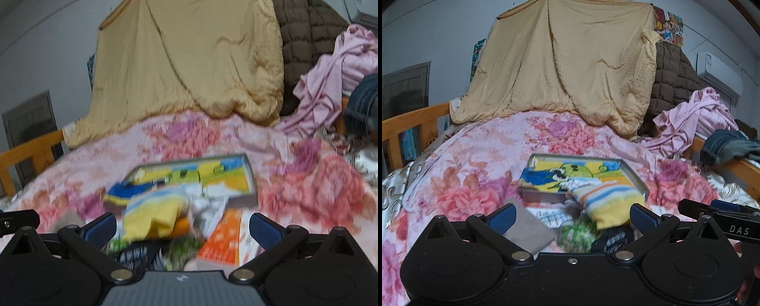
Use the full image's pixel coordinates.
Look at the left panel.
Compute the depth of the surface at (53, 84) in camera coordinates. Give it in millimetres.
1469
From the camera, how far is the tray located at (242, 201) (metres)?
0.393
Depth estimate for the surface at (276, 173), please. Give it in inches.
19.4
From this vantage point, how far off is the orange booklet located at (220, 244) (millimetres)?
273
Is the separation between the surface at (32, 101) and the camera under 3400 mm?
yes
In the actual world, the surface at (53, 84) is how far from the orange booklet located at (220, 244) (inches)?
73.2
